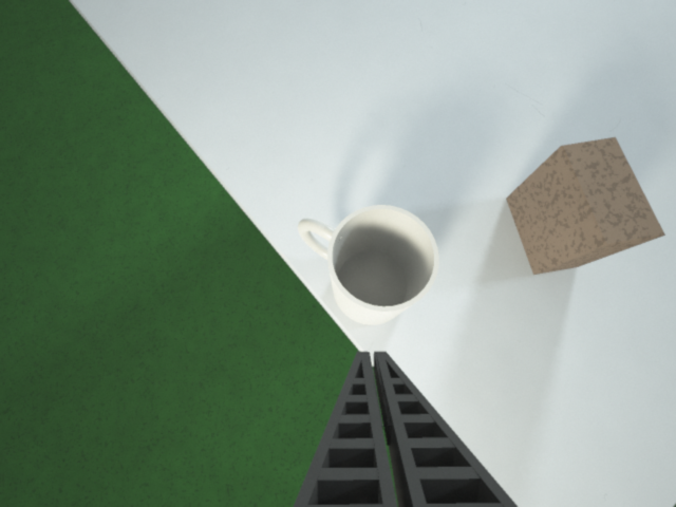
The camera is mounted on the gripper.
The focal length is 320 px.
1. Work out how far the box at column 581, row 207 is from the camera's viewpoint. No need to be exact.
0.23 m.
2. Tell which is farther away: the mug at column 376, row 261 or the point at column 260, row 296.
The point at column 260, row 296.
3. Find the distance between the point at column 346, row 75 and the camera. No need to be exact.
0.37 m.
